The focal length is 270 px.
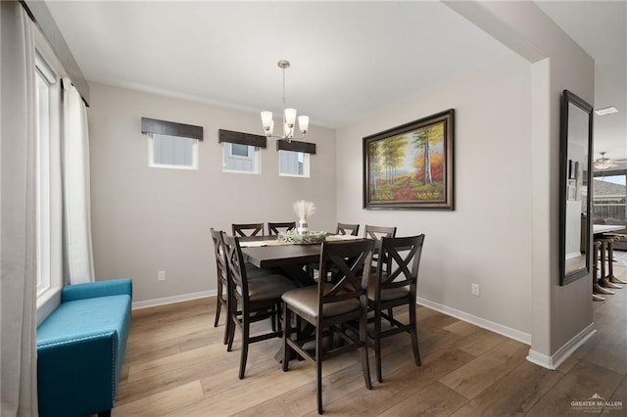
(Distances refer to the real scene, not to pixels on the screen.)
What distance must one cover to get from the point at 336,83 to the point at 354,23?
3.33 feet

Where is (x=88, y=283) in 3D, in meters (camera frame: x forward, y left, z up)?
(2.40, 2.00, -0.67)

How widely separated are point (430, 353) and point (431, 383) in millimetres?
401

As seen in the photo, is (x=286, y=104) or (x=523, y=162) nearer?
(x=523, y=162)

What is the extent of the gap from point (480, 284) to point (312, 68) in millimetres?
2810

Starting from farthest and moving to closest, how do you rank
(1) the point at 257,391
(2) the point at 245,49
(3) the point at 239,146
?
(3) the point at 239,146 > (2) the point at 245,49 > (1) the point at 257,391

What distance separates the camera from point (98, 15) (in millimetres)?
2016

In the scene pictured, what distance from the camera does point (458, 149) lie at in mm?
2953

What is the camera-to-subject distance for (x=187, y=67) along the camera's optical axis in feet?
8.92

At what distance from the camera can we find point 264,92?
3301 millimetres

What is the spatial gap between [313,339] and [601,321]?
3.09 m

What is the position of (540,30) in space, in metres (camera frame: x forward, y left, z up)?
(1.92, -1.62, 1.27)

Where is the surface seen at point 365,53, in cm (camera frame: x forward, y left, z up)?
(248, -48, 143)

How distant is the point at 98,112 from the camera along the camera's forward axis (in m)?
3.04

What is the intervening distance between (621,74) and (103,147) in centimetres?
563

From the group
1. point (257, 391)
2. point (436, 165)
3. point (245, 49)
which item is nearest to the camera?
point (257, 391)

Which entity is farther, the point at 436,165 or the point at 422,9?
the point at 436,165

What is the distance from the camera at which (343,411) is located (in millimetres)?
1606

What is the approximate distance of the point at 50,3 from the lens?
1.87m

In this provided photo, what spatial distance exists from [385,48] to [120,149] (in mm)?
3086

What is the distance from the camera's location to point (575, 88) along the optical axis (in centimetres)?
227

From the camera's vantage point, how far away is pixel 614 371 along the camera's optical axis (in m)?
1.95
